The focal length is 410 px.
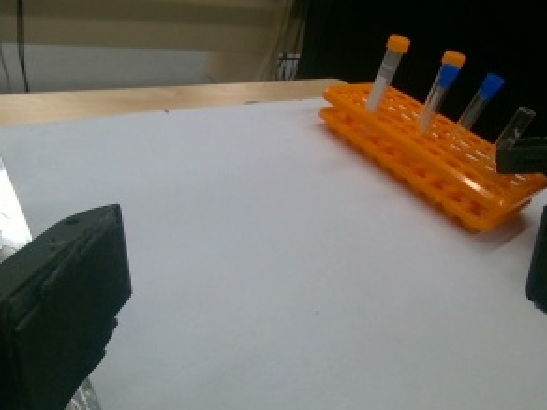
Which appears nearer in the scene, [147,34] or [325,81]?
[325,81]

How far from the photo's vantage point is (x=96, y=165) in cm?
33.9

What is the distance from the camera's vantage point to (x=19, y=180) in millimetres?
302

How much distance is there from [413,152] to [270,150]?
0.146m

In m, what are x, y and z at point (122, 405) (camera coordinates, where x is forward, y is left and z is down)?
(0.194, 0.072, 0.096)

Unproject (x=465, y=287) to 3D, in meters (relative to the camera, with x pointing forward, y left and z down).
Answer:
(0.326, -0.157, 0.067)

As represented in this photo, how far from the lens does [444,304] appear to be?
305 mm

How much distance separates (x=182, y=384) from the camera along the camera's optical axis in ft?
0.687

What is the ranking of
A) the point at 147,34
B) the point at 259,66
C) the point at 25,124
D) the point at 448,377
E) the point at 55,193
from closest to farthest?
1. the point at 448,377
2. the point at 55,193
3. the point at 25,124
4. the point at 147,34
5. the point at 259,66

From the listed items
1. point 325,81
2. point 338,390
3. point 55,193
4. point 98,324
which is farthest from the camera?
point 325,81

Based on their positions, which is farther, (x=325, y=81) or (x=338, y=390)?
(x=325, y=81)

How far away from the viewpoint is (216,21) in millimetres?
1691

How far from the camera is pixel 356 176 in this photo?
0.429 metres

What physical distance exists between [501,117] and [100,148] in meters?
1.025

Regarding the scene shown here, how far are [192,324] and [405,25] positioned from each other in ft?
4.300

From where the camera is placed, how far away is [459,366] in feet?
0.857

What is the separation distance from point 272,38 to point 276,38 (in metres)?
0.023

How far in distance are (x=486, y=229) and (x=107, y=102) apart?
0.428 meters

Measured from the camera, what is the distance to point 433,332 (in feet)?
0.918

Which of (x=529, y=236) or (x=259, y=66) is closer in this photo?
(x=529, y=236)

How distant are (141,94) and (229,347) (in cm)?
37.9

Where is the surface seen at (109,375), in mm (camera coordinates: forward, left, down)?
(204, 82, 86)

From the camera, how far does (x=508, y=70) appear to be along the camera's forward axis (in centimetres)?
100.3
